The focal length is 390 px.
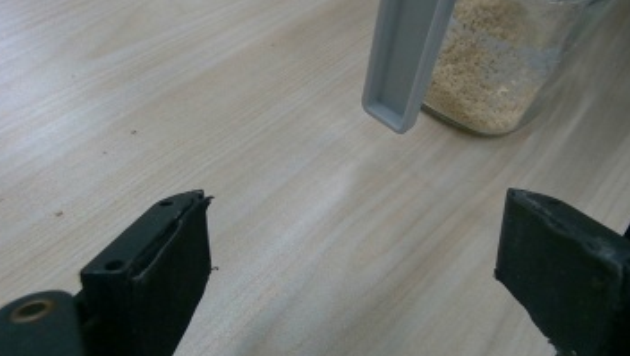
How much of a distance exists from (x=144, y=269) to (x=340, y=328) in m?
0.079

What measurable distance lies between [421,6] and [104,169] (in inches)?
5.51

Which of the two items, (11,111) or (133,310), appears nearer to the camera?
(133,310)

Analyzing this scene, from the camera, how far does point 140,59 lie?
0.684ft

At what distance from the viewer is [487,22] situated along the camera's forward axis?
135 millimetres

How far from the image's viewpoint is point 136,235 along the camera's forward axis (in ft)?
0.244

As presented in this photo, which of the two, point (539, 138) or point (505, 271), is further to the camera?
point (539, 138)

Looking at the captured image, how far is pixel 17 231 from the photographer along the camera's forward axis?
14.9cm

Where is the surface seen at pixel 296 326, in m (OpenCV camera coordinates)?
(-0.006, 0.049, 0.128)

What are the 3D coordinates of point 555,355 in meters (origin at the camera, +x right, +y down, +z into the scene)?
(0.077, 0.057, 0.121)

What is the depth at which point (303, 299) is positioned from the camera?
0.438 ft

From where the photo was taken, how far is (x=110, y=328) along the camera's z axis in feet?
0.212

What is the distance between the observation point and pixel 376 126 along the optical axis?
0.594 feet

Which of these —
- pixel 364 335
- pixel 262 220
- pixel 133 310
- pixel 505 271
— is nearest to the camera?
pixel 133 310

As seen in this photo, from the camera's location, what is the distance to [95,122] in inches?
7.18

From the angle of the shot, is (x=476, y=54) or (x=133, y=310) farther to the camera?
(x=476, y=54)

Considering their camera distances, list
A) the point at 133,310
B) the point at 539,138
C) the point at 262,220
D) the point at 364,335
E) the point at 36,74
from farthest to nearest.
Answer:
the point at 36,74 → the point at 539,138 → the point at 262,220 → the point at 364,335 → the point at 133,310

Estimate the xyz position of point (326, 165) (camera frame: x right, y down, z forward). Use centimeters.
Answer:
(0.5, -0.5, 16.8)

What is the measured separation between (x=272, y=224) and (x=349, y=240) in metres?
0.030

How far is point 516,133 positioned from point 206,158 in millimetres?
142

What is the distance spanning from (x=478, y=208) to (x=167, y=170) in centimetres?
13.0

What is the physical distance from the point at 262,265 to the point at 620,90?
0.201 metres

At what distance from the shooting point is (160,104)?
0.189 metres
